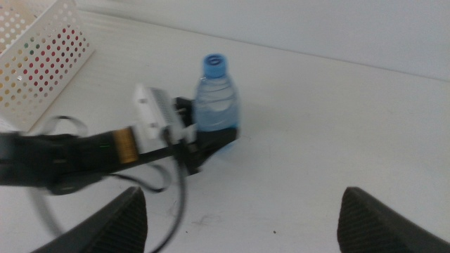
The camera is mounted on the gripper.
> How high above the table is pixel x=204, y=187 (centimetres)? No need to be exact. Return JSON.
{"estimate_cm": 0}
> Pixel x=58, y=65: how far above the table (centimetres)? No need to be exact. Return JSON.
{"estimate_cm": 5}
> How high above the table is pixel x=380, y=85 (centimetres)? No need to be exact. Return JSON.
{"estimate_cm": 0}
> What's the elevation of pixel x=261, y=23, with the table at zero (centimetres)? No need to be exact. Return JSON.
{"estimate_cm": 4}
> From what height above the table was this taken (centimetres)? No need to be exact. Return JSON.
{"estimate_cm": 45}
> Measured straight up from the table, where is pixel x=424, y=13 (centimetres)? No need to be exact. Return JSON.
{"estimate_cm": 14}
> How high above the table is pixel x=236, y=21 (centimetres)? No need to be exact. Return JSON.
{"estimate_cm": 4}
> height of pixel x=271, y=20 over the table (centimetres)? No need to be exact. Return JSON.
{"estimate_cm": 6}
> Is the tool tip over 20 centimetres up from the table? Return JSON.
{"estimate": true}
